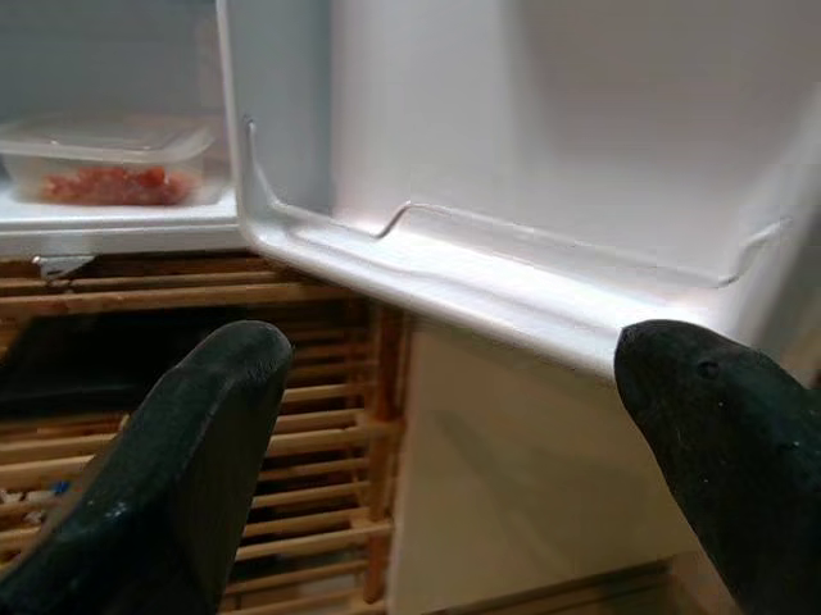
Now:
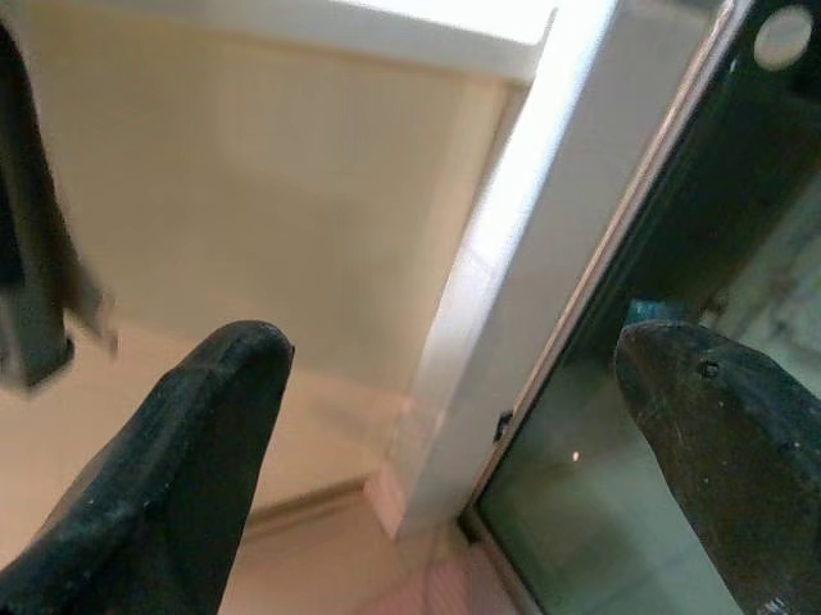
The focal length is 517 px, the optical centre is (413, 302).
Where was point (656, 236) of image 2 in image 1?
out of view
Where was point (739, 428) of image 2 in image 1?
on the gripper
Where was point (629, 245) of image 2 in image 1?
out of view
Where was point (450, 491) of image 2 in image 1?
hidden
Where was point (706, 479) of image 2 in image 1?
on the gripper
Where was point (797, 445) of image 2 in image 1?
on the gripper
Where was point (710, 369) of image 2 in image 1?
on the gripper
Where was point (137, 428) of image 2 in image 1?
on the gripper
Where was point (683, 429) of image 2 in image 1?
on the gripper
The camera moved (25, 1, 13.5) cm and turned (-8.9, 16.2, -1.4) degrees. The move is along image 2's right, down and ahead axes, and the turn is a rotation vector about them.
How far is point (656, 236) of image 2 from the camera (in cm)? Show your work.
Match in image 1: out of view, so can't triangulate
Depth by eye ~ 68.1 cm
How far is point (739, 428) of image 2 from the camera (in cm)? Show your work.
Match in image 1: it moves with the camera, so can't triangulate
Depth by eye ~ 6.9 cm
